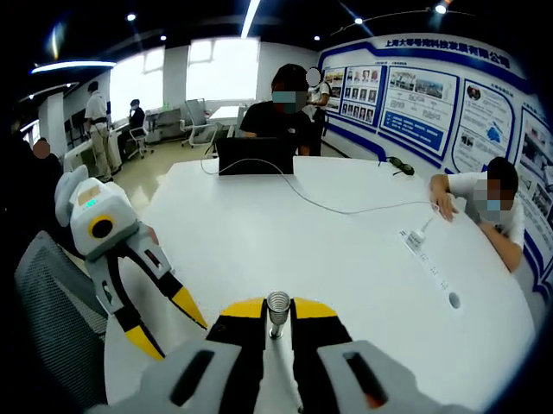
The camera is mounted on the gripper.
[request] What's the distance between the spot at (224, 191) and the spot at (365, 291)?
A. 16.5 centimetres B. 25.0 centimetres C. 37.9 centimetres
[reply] C
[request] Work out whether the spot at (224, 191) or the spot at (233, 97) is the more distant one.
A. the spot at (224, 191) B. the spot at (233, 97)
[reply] B
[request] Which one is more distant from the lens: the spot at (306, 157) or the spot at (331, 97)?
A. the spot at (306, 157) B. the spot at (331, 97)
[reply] B
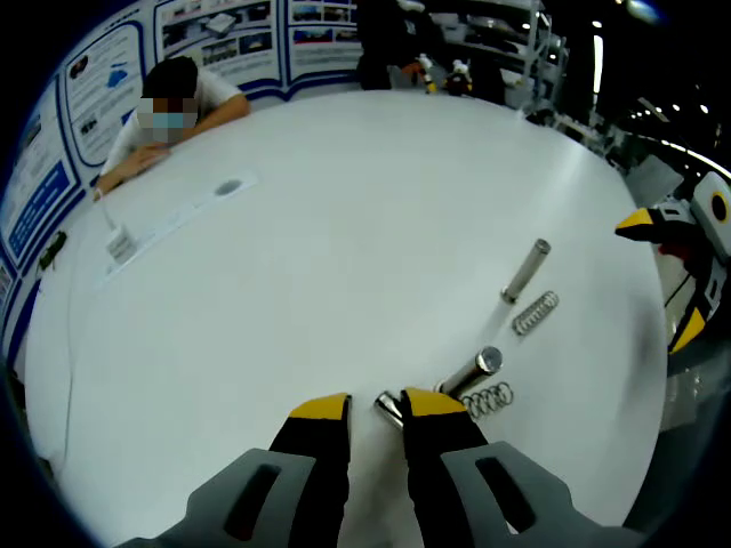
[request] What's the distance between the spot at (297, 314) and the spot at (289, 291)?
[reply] 2.1 centimetres
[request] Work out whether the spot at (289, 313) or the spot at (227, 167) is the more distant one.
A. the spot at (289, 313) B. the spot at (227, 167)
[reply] B
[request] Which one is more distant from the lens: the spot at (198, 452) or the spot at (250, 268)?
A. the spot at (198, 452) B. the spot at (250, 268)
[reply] B
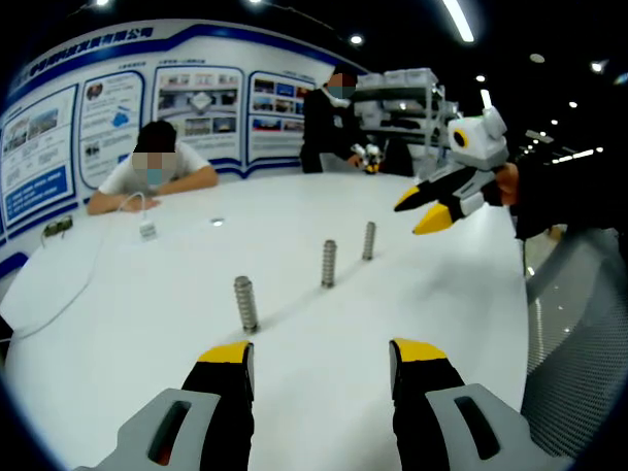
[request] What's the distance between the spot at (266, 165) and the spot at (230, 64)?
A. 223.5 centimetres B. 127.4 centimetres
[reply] B
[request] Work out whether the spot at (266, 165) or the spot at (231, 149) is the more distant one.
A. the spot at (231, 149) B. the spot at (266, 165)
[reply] B
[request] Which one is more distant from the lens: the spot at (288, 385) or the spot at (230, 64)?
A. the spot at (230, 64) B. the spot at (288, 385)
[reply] A
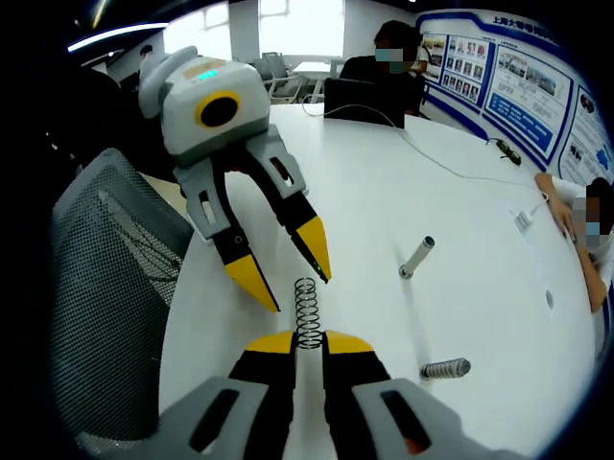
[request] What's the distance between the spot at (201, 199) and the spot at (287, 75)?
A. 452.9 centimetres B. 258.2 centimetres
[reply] B
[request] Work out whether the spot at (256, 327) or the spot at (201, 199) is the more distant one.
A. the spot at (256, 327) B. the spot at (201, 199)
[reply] A
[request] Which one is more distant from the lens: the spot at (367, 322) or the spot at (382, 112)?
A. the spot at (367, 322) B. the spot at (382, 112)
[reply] B
